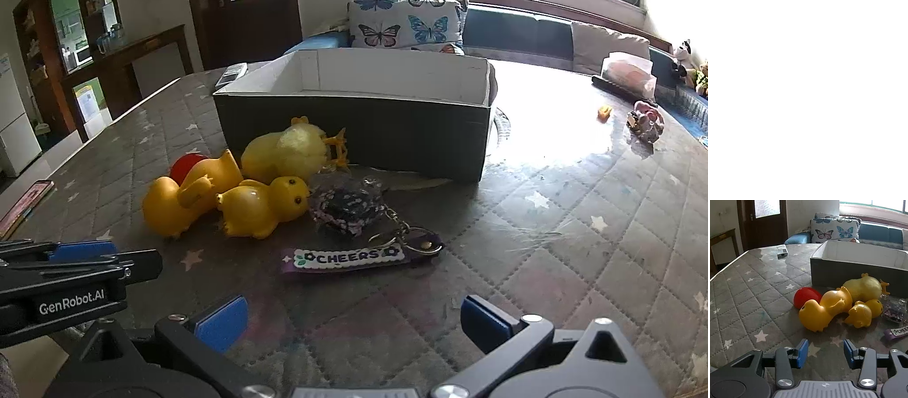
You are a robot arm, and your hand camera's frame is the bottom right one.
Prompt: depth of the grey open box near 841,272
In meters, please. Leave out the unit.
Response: 0.297

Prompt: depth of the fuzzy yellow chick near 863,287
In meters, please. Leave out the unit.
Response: 0.242

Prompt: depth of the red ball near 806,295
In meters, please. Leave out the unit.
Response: 0.270

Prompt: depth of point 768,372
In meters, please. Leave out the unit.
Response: 0.173

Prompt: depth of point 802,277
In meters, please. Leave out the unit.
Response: 0.382

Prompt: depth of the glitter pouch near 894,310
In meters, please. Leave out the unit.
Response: 0.218

